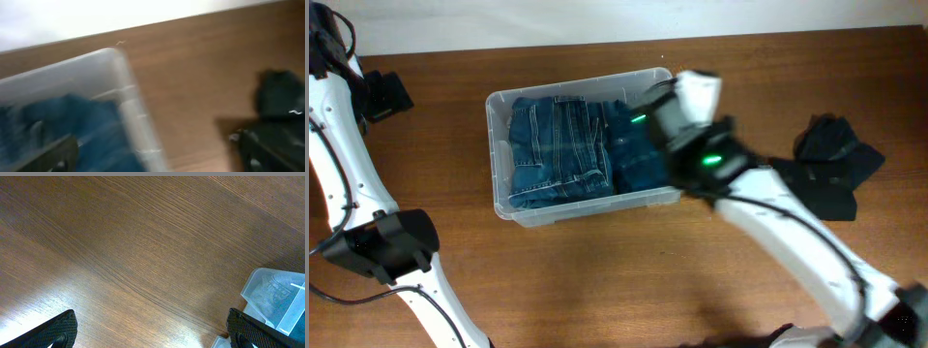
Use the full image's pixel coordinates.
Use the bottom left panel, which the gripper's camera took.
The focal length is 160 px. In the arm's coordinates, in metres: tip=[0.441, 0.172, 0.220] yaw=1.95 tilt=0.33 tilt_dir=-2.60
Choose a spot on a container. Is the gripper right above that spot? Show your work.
Container: pixel (274, 295)
Going straight down, the gripper lands at: (159, 264)
Gap right in the picture ≈ 0.186 m
Gap up in the picture ≈ -0.036 m
Picture right, in the arm's axes = (cos(yaw), sin(yaw)) = (cos(1.95), sin(1.95)) = (-0.370, 0.929)
Picture up, in the arm's axes = (-sin(yaw), cos(yaw)) = (-0.929, -0.370)
Move = gap right × picture right + gap up × picture up = 0.186 × (-0.370, 0.929) + (-0.036) × (-0.929, -0.370) = (-0.035, 0.186) m
Target = tip + move = (0.441, 0.172) + (-0.035, 0.186) = (0.406, 0.358) m
Distance to move = √((-0.035)² + 0.186²) = 0.189 m
Lined up (within 0.02 m)? 0.189 ≥ 0.02, so no
